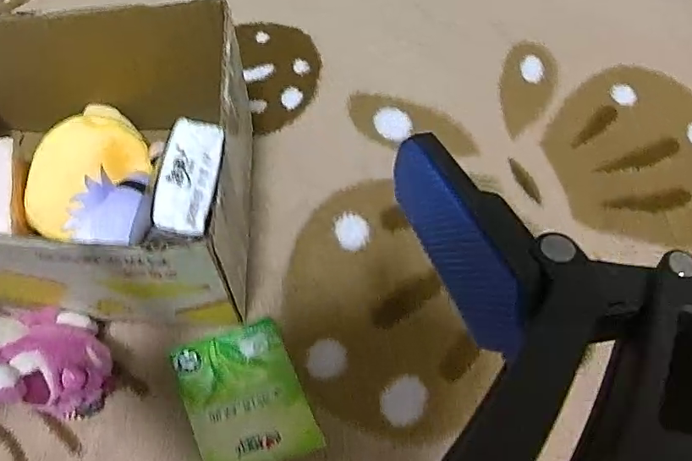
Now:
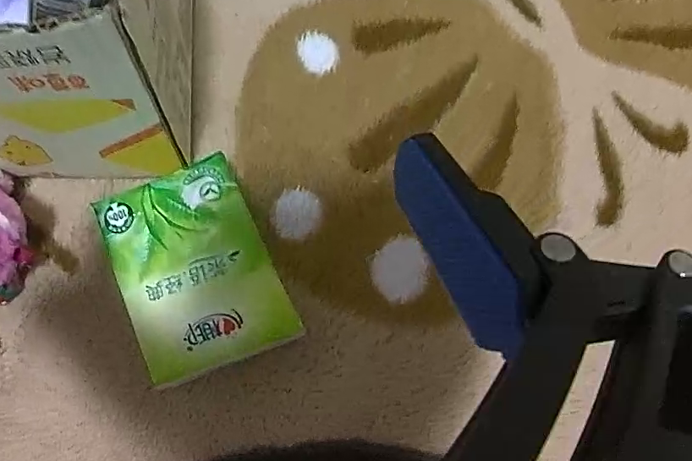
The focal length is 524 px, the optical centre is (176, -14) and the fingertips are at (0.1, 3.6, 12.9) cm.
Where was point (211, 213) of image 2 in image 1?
[261, 362]
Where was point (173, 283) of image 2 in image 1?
[229, 410]
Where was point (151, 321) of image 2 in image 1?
[210, 436]
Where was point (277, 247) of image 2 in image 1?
[309, 383]
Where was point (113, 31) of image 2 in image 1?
[206, 253]
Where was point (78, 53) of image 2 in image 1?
[177, 263]
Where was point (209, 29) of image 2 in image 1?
[263, 209]
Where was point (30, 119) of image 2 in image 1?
[124, 289]
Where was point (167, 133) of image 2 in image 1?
[231, 303]
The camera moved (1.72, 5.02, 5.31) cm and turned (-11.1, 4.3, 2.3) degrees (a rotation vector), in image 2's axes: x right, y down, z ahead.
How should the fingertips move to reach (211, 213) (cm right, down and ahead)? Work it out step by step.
Match in image 1: (261, 362)
Lens distortion: too large to triangulate
Estimated depth: about 16.9 cm
Right of the camera: about 1.2 cm
Down from the camera: about 7.9 cm
Offset = (right, down, depth) - fingertips = (1.2, 7.9, 16.9) - (0.1, 3.6, 12.9) = (1.1, 4.3, 4.0) cm
If I closed now, would that point be between the fingertips? no
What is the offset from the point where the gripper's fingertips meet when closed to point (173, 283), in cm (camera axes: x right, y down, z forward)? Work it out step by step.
Match in image 1: (229, 410)
Lens distortion: too large to triangulate
Estimated depth: about 15.4 cm
Right of the camera: about -0.1 cm
Down from the camera: about 9.9 cm
Offset = (right, down, depth) - fingertips = (-0.1, 9.9, 15.4) - (0.1, 3.6, 12.9) = (-0.2, 6.3, 2.5) cm
If I closed now, would that point be between the fingertips? no
